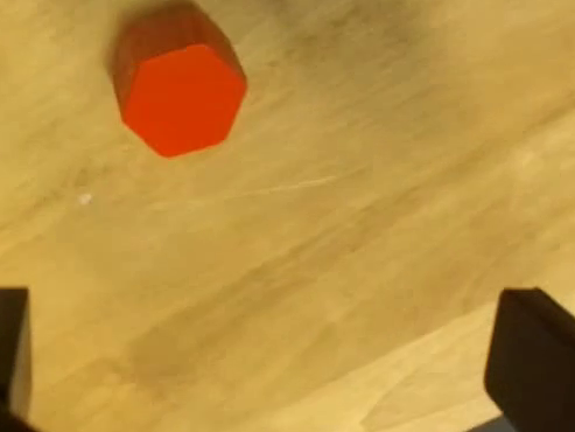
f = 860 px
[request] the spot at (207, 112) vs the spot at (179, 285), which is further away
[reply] spot at (179, 285)
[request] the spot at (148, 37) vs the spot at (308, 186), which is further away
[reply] spot at (308, 186)
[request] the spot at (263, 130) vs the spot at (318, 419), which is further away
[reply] spot at (318, 419)
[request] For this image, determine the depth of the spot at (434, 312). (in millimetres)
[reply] 373
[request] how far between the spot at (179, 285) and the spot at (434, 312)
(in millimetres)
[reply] 110
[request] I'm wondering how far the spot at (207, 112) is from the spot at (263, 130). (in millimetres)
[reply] 46
